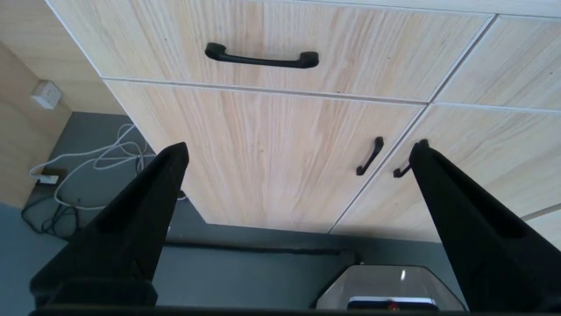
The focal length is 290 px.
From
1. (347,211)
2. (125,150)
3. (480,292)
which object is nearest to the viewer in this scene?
(480,292)

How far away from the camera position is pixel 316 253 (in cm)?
103.2

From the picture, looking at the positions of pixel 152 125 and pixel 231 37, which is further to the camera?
pixel 152 125

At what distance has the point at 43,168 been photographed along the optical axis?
1.125 metres

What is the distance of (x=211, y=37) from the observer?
323 millimetres

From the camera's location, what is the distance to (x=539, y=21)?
284mm

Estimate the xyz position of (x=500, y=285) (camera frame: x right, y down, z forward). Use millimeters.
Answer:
(61, 34, 81)

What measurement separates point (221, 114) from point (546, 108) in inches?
17.57

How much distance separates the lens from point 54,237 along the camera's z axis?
102.2 cm

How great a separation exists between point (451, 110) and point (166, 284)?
0.964 m

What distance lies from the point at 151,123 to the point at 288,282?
2.413 ft

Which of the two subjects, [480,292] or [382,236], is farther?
[382,236]

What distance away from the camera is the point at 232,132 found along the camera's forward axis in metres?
0.495

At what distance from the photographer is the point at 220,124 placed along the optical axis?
47.3cm

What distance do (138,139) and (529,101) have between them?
47.61 inches

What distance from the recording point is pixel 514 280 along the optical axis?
0.077 m

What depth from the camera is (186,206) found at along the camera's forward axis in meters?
1.086

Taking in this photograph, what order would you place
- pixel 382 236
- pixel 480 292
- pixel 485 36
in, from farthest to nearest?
1. pixel 382 236
2. pixel 485 36
3. pixel 480 292

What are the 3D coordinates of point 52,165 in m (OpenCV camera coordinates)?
(-0.881, 0.018, 1.132)

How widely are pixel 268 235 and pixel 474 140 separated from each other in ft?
2.451

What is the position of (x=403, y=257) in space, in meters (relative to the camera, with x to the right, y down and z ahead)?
(0.439, 0.345, 1.048)

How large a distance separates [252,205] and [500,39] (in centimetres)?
64.9

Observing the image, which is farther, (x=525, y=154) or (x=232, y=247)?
(x=232, y=247)
